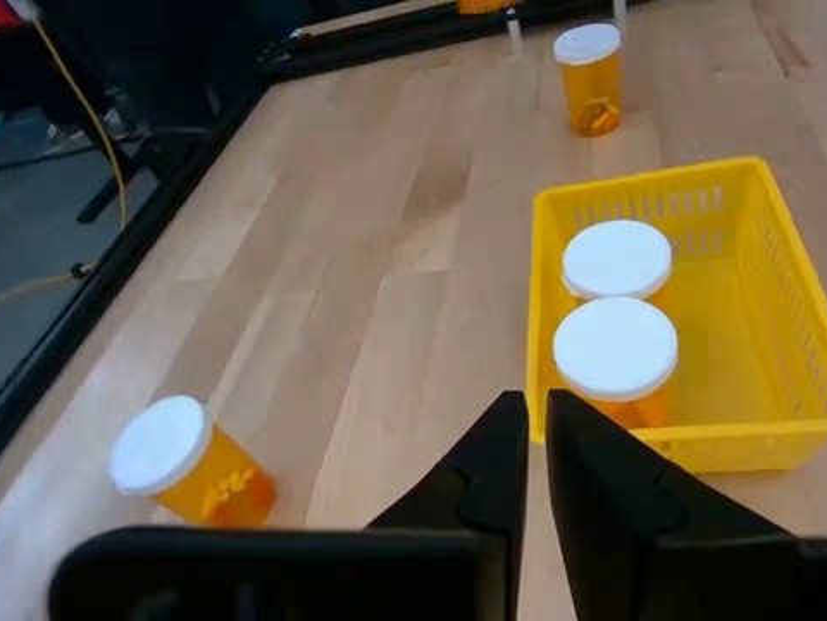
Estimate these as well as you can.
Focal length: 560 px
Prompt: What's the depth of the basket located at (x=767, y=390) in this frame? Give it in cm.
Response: 24.6 centimetres

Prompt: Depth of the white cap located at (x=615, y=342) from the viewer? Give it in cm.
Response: 20.6 centimetres

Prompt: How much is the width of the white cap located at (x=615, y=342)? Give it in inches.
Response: 1.7 inches

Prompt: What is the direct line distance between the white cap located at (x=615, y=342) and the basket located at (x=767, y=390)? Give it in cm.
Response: 9.2 centimetres

